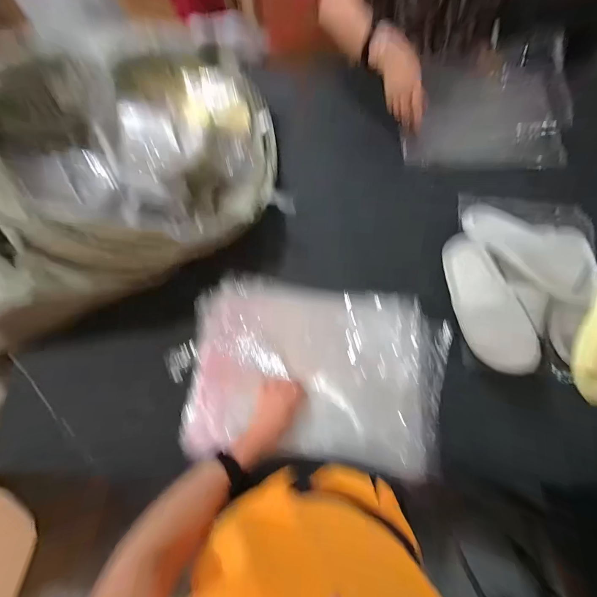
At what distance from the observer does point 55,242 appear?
0.400 metres

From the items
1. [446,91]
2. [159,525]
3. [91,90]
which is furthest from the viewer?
[446,91]

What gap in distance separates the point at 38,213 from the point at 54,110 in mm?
229

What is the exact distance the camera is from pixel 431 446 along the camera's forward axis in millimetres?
512

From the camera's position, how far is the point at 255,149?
0.657 meters

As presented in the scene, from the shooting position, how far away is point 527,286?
522 mm

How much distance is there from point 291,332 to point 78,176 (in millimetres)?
455

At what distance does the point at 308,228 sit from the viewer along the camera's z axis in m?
0.840

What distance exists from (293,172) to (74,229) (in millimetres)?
584

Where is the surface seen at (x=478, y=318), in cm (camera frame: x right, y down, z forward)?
(35.3, 3.9, 56.8)

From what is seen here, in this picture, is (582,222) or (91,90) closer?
(91,90)

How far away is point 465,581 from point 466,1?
154.0cm

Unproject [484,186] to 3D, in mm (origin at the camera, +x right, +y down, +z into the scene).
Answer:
(502, -303, 782)

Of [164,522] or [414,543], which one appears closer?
[164,522]

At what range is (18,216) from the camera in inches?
15.08

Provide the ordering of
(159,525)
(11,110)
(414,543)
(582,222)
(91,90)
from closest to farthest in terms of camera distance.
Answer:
(159,525) < (414,543) < (11,110) < (91,90) < (582,222)

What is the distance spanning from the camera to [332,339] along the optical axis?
578 millimetres

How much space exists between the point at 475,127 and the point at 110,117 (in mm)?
843

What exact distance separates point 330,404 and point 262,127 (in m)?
0.654

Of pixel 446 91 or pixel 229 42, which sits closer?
pixel 229 42

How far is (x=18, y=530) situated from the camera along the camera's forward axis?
2.393 feet

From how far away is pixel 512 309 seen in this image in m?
0.535

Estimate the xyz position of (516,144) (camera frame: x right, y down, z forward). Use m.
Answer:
(0.542, -0.383, 0.718)
